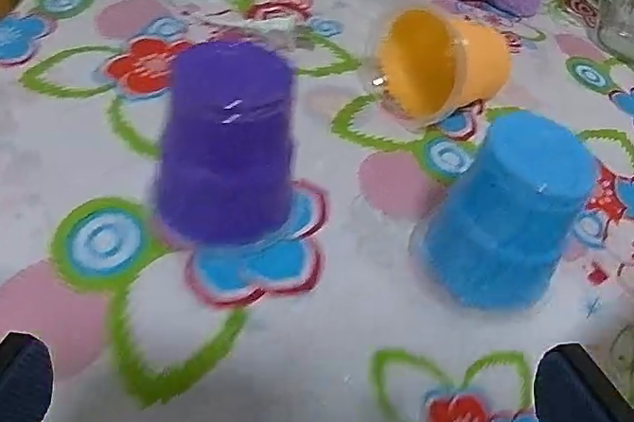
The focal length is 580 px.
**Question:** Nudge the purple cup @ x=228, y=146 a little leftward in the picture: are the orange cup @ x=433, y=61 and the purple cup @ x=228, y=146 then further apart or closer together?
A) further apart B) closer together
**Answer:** A

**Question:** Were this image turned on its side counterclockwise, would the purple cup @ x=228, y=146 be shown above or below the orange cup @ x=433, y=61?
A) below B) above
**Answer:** A

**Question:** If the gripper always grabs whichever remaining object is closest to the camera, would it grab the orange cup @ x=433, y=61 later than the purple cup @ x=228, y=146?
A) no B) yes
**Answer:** B

